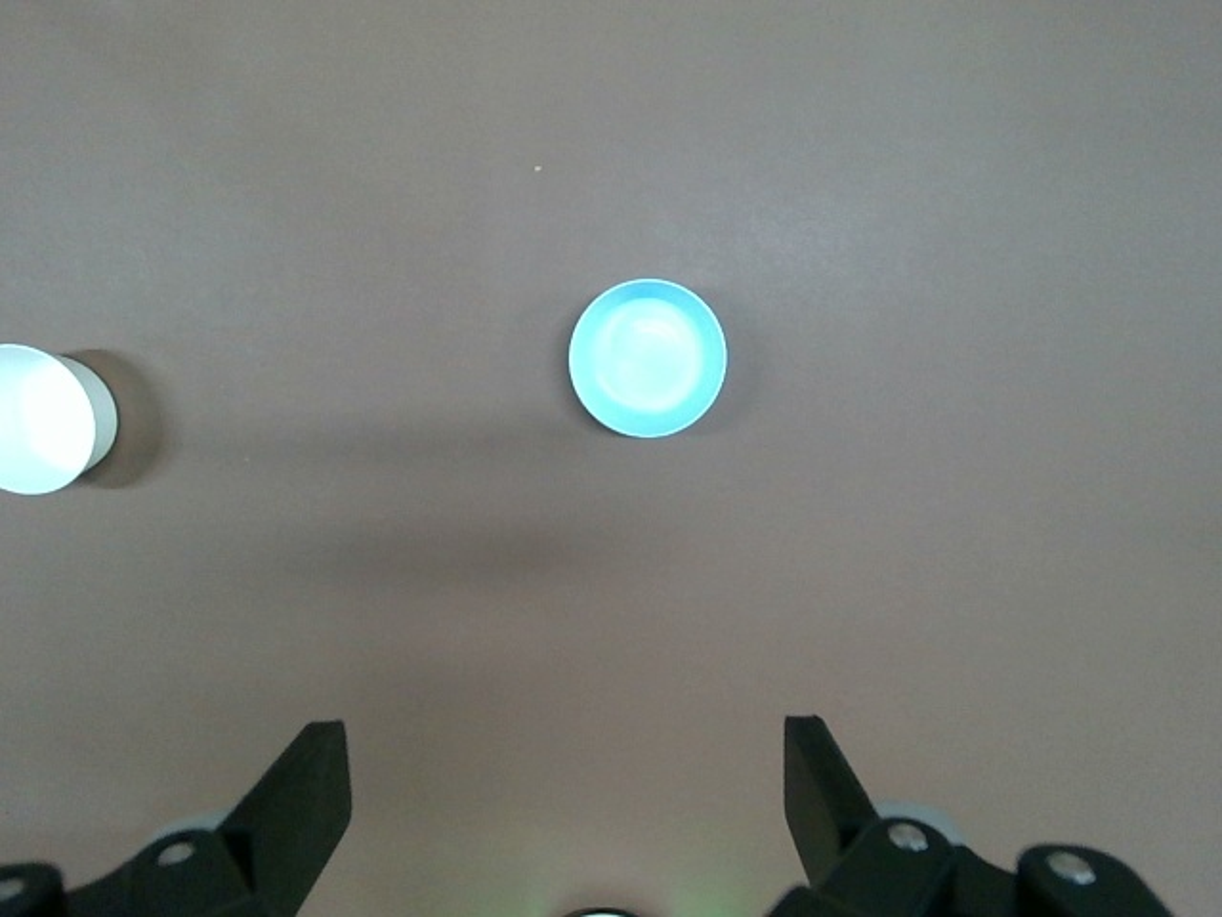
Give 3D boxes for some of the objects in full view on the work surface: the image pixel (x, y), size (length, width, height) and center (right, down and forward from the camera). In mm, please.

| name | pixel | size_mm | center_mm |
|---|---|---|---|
| light blue bowl | [648, 358] | [120, 119, 23] | [29, -79, 591] |

